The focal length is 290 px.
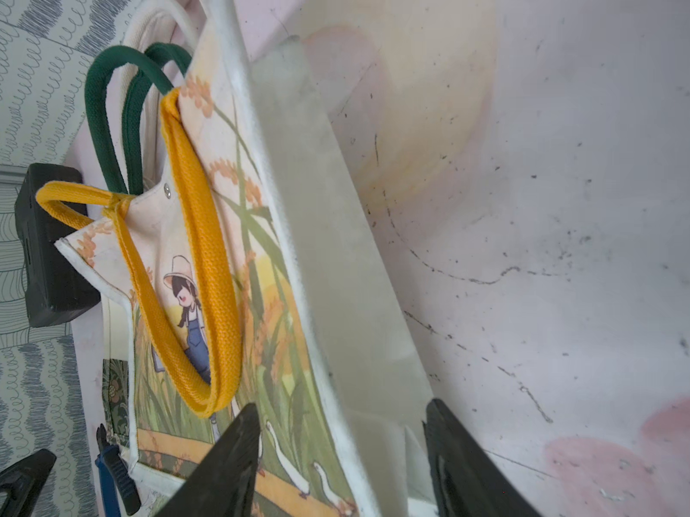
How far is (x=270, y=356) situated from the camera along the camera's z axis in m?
0.140

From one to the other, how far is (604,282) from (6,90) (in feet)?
2.466

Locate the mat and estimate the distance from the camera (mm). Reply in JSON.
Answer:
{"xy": [601, 224], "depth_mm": 121}

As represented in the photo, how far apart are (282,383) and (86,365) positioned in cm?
64.1

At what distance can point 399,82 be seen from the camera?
16.5 centimetres

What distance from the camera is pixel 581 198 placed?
0.409ft

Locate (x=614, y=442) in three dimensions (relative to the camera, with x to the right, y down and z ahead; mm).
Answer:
(112, 72, 124)

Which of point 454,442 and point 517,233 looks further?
point 517,233

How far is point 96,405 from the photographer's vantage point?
1.733 feet

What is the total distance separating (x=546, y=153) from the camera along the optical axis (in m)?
0.130

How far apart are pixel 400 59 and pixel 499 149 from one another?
75mm

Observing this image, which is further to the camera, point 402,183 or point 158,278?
point 158,278

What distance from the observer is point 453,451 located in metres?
0.075

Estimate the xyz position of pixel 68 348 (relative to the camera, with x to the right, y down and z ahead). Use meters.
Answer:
(-0.598, 0.182, 0.616)

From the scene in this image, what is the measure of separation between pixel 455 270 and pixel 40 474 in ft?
1.197

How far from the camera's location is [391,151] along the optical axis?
171mm

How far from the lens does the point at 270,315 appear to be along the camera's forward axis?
13.6 centimetres
